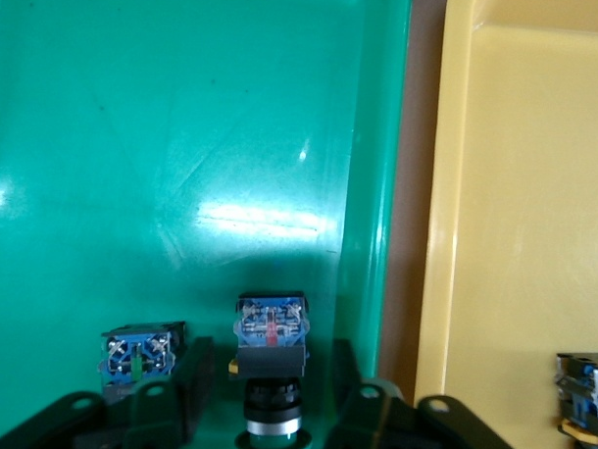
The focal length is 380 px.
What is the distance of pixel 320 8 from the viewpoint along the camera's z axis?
224 mm

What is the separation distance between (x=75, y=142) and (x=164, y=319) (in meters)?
0.11

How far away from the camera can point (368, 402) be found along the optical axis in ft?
0.36

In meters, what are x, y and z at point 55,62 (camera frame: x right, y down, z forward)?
(-0.142, -0.094, 0.218)

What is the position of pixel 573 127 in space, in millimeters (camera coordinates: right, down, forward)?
(163, -57, 222)

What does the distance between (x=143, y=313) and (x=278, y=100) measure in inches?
5.62

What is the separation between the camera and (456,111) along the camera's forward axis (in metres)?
0.19

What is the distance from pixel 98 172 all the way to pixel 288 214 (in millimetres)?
111

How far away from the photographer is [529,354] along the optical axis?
0.697 feet

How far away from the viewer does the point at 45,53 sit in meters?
0.22

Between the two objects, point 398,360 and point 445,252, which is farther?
point 398,360

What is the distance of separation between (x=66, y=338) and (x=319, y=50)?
0.22 metres

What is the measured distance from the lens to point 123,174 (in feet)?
0.70

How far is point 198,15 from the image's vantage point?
0.22 meters

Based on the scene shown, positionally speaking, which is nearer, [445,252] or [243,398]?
[445,252]

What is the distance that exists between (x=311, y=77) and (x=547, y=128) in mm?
143

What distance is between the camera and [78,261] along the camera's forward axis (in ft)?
0.69

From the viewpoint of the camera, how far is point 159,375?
18.1 cm

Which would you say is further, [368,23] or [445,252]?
[368,23]

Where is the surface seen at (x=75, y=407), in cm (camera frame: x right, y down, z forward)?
(-6.2, 5.1, 10.5)

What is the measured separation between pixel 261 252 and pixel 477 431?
0.14m
